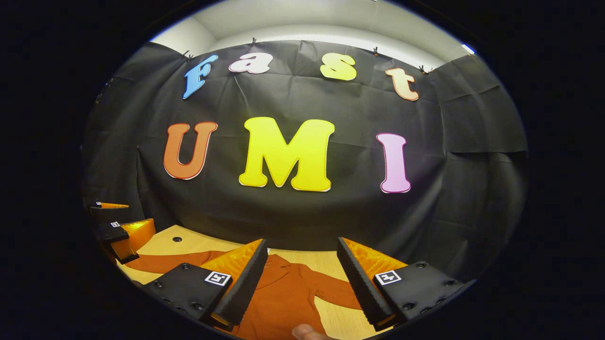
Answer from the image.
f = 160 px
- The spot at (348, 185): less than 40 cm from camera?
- No.
